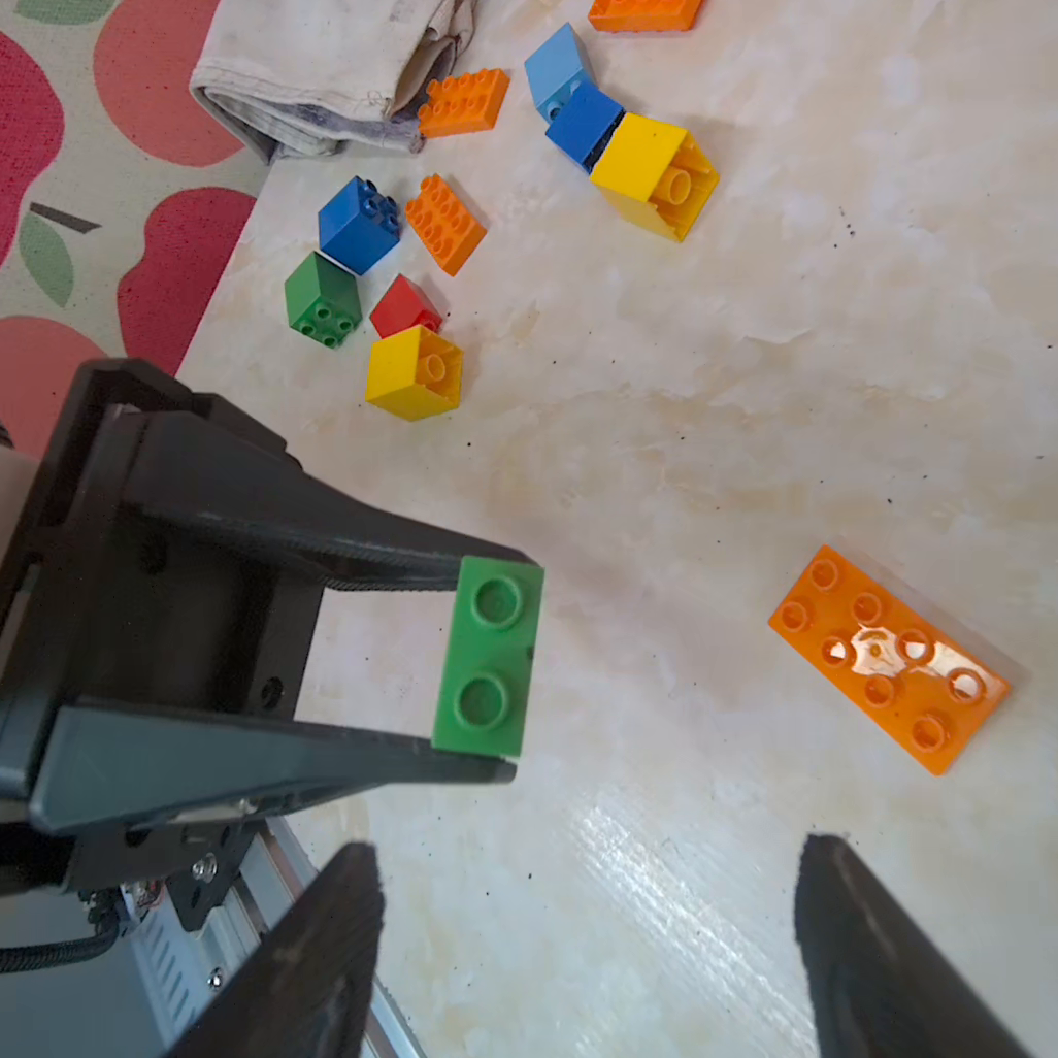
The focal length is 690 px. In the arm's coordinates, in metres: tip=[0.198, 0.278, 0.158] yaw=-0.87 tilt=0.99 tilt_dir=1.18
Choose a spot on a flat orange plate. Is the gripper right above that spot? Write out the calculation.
Flat orange plate: at (892, 658)
Spot straight below the gripper: (868, 829)
Offset right in the image ≈ 0.016 m
Offset up in the image ≈ 0.045 m
Image right, in the arm's axes = (cos(yaw), sin(yaw)) = (cos(-0.87), sin(-0.87)) = (0.645, -0.764)
Image up, in the arm's axes = (-sin(yaw), cos(yaw)) = (0.764, 0.645)
Move = offset right × image right + offset up × image up = 0.016 × (0.645, -0.764) + 0.045 × (0.764, 0.645) = (0.045, 0.017) m
New position = tip + move = (0.198, 0.278) + (0.045, 0.017) = (0.243, 0.295) m
Length of the move = √(0.045² + 0.017²) = 0.048 m
Lined up (within 0.02 m)? 0.048 ≥ 0.02, so no
